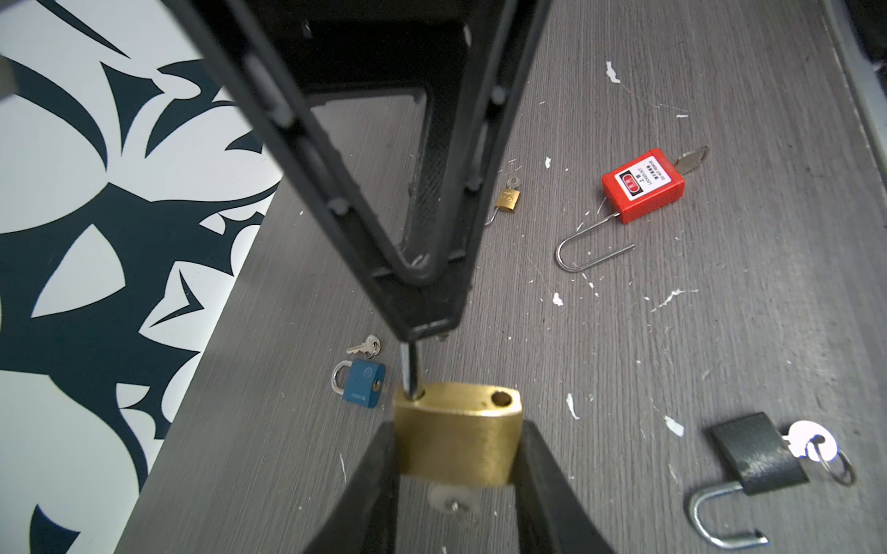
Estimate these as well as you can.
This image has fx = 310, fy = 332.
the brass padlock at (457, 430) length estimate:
0.03 m.
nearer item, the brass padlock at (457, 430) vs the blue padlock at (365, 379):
The brass padlock.
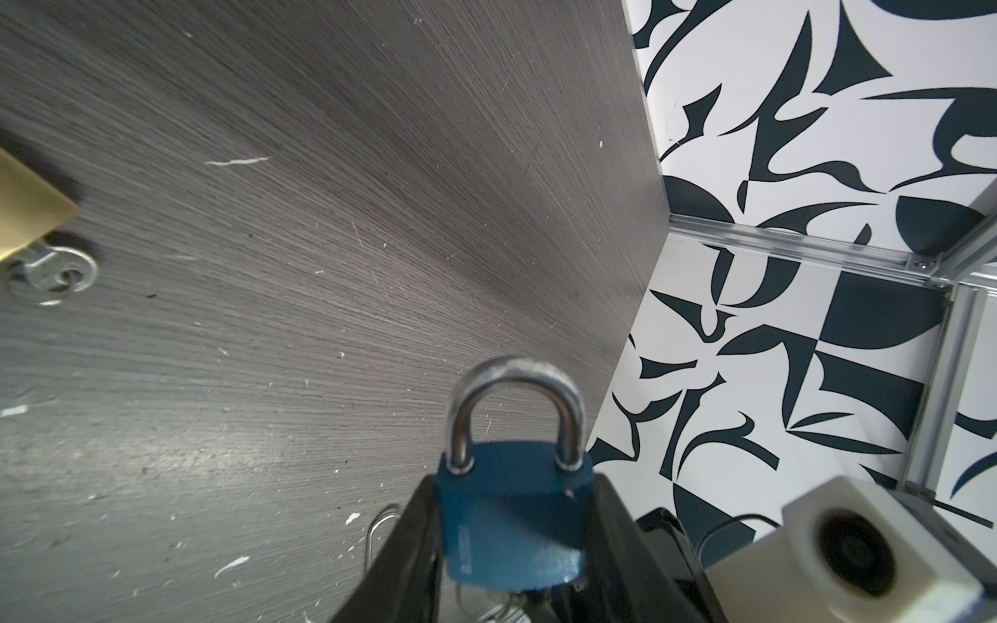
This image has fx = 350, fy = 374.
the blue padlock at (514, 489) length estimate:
0.06 m.
